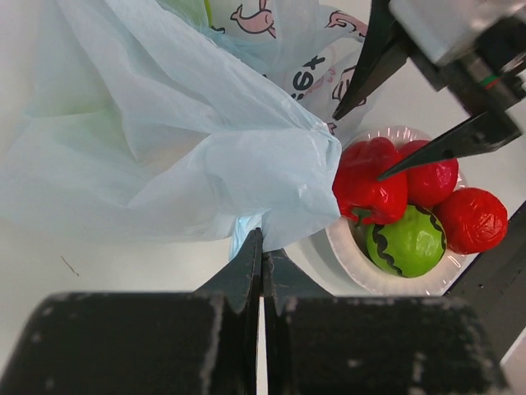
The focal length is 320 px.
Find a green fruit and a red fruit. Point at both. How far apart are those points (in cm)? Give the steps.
Green fruit: at (408, 247), depth ≈ 32.4 cm
Red fruit: at (472, 216), depth ≈ 34.2 cm
Gap in the image plane ≈ 8.3 cm
Depth gap = 34.2 − 32.4 = 1.8 cm
Straight-line distance = √(gap in the image plane² + depth gap²) = √(8.3² + 1.8²) = 8.5 cm
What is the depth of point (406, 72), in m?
0.458
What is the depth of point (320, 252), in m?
0.383
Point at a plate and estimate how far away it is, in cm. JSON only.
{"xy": [380, 283], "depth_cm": 35.9}
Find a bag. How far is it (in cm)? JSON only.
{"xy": [107, 162], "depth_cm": 33.3}
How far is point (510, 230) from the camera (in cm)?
46.6
